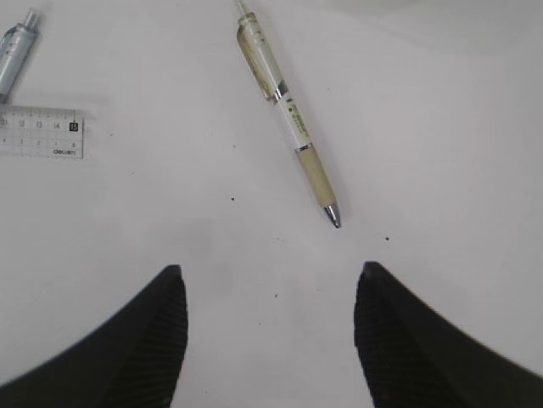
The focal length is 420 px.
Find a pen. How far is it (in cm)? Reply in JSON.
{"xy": [257, 51], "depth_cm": 24.4}
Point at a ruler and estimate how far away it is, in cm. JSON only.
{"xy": [38, 132], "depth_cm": 25.2}
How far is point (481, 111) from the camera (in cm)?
26.0
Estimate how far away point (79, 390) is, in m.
0.064
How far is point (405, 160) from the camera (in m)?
0.263
